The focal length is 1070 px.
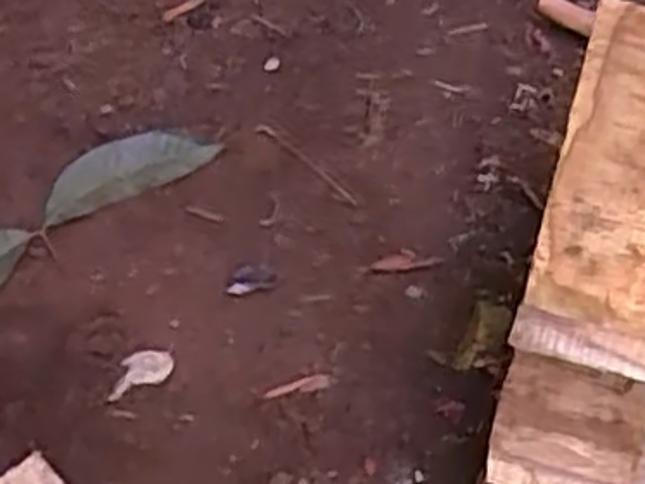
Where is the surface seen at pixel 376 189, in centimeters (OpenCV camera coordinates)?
(3.4, -3.3, 66.9)

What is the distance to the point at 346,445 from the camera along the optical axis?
0.562m

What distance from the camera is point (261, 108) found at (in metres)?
0.700

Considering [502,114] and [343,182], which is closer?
[343,182]

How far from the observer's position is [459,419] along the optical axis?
578 millimetres

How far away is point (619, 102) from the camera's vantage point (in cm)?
47.1

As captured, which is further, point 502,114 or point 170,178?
point 502,114

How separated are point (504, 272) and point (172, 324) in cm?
19.7

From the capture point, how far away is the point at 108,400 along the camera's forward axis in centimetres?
56.7

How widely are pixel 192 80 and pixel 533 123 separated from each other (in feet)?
0.765

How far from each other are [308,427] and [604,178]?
8.70 inches

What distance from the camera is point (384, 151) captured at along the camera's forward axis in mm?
693

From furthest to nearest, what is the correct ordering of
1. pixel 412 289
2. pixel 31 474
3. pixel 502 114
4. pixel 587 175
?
pixel 502 114, pixel 412 289, pixel 31 474, pixel 587 175

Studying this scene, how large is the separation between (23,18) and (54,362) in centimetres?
24.1

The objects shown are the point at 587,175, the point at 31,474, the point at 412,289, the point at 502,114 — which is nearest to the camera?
the point at 587,175

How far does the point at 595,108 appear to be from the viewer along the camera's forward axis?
46.9cm

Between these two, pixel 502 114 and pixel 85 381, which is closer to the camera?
pixel 85 381

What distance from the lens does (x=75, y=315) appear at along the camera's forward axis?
597 millimetres

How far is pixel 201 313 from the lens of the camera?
0.604 metres

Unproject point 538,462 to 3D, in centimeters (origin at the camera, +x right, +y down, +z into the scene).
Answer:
(9.0, 9.1, 44.5)

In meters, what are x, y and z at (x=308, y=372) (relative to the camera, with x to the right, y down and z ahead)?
(-0.007, 0.070, 0.586)

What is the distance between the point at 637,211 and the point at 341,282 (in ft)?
0.785

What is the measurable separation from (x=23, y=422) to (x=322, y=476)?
0.153 meters
